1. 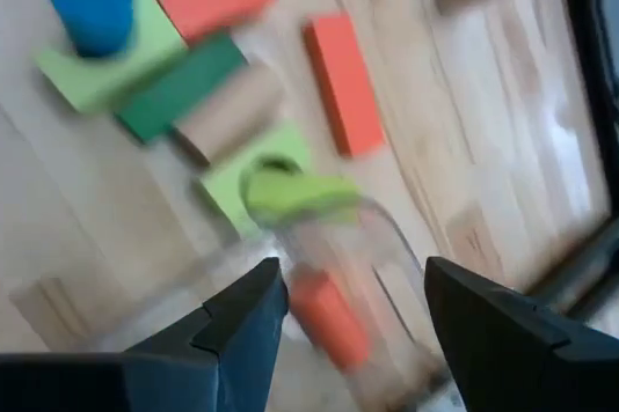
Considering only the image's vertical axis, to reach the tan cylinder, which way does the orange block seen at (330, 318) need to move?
up
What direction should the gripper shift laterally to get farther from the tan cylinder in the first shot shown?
right
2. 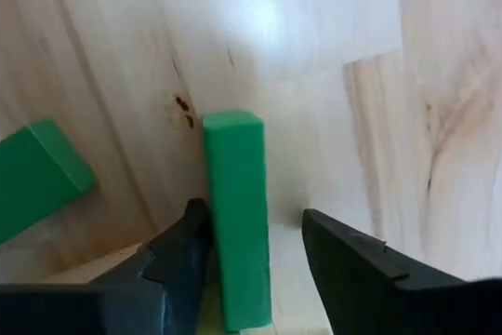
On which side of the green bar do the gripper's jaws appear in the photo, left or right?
right
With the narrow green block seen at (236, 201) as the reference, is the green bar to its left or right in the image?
left
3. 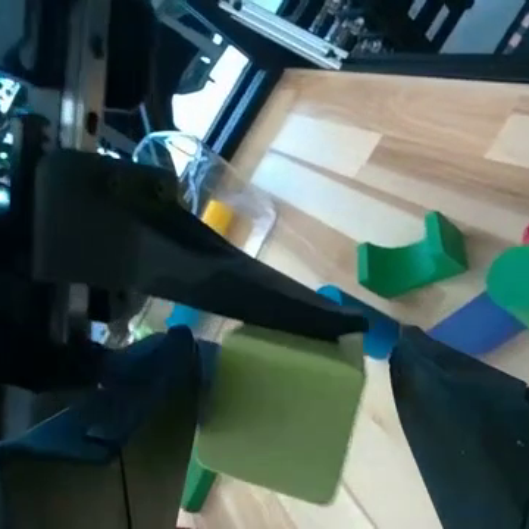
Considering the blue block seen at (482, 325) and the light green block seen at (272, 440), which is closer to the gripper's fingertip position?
the light green block
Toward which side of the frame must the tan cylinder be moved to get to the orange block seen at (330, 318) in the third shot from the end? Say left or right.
right
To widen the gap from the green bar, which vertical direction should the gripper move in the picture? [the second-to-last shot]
down
